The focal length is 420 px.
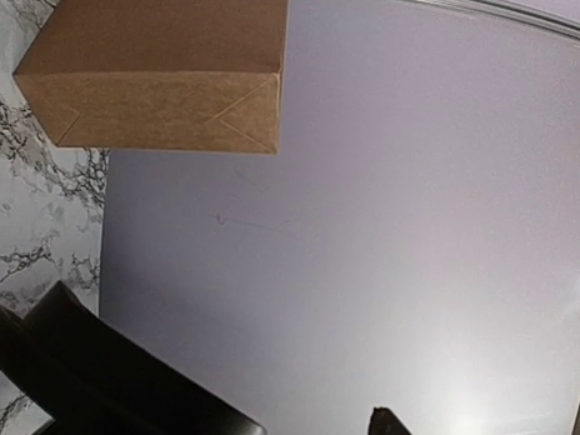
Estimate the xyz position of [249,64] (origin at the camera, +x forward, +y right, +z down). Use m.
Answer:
(0.337, -0.034, -0.128)

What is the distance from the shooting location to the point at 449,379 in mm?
682

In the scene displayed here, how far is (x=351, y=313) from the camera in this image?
68.2cm

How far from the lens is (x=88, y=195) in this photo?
539mm

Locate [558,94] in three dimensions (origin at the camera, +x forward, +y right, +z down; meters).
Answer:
(0.707, 0.540, -0.243)

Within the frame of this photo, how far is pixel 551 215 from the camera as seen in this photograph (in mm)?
698

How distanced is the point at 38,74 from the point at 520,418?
93.5 cm

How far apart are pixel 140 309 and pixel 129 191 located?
19.9 cm

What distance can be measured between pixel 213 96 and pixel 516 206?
0.594 meters

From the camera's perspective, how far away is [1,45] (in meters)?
0.303

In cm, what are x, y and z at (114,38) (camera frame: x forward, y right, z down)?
(35.3, -16.6, -17.0)

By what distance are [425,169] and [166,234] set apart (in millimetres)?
448

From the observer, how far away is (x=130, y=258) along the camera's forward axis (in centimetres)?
67.2

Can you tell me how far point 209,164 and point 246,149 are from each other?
268mm

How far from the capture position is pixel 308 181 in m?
0.687

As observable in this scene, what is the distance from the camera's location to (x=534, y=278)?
2.271 feet

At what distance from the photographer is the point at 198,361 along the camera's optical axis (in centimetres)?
67.1

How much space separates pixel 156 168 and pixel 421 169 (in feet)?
1.468
